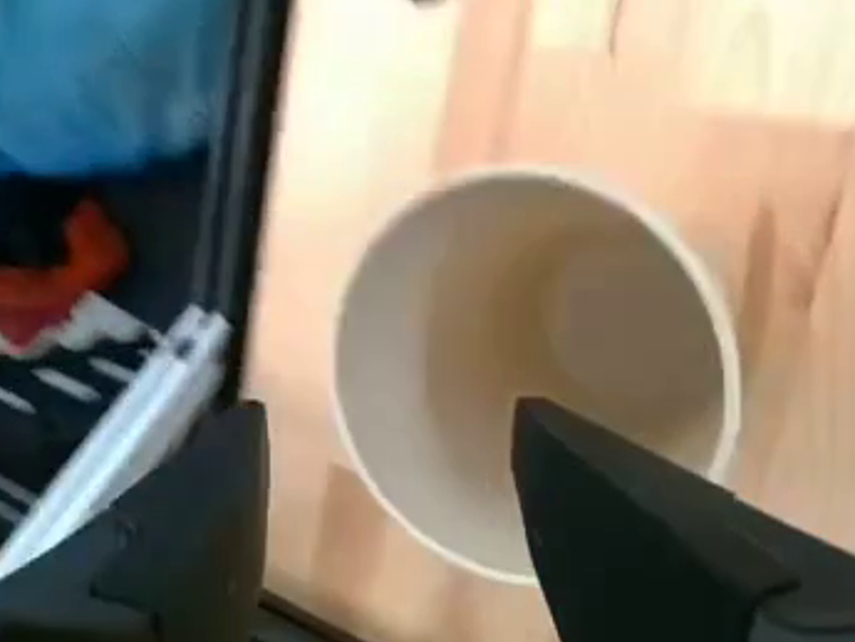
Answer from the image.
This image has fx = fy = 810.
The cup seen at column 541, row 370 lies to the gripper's right.
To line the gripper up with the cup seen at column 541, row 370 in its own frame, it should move 5 cm right and 4 cm down.
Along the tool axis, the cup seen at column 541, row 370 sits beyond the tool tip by 11 cm.
